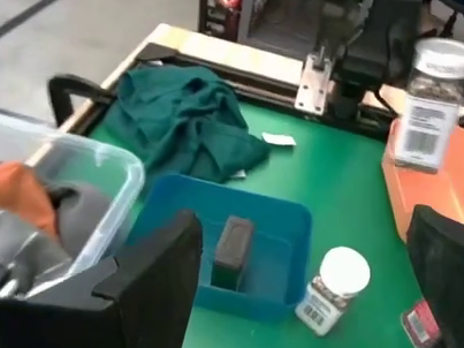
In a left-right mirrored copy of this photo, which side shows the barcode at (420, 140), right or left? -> left
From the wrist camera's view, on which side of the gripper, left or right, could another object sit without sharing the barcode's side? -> left
